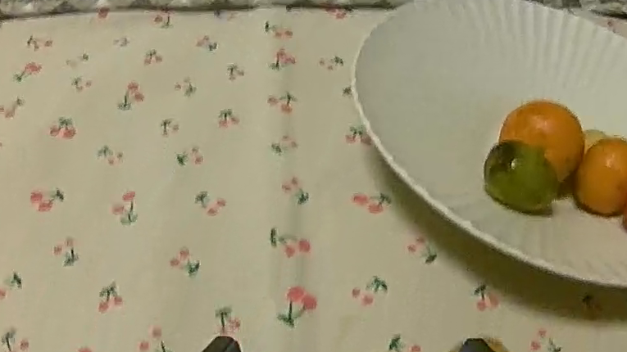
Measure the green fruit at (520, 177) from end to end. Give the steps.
True size ≈ 2.8 cm
Endpoints: (512, 208), (530, 145)
Size in pixels = √((530 − 512)² + (208 − 145)²) = 66 px
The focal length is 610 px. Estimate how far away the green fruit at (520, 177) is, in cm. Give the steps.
Depth = focal length × true size / size in pixels = 610 × 2.8 / 66 = 25.9 cm
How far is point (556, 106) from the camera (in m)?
0.277
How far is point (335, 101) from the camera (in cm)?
32.6
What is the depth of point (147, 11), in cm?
36.3
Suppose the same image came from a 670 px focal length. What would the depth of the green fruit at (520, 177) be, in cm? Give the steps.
Depth = focal length × true size / size in pixels = 670 × 2.8 / 66 = 28.4 cm
